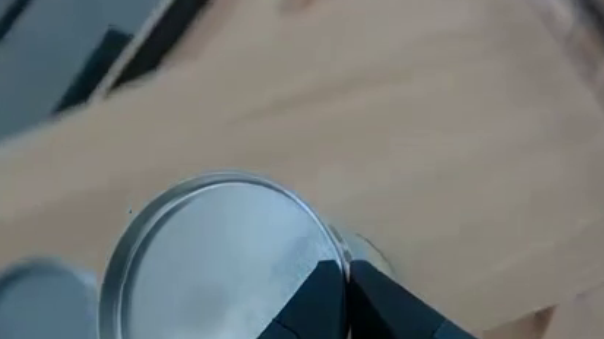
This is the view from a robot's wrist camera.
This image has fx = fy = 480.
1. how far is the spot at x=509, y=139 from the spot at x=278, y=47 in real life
0.135 m
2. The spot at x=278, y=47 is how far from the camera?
0.277 m
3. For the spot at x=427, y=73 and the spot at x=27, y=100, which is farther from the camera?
the spot at x=27, y=100
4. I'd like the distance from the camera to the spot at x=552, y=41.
0.247 m
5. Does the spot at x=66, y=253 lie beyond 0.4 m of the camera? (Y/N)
N
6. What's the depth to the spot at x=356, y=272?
0.097 m
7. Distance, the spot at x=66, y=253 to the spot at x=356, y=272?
0.211 m
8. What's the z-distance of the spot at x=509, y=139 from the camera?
0.231 m
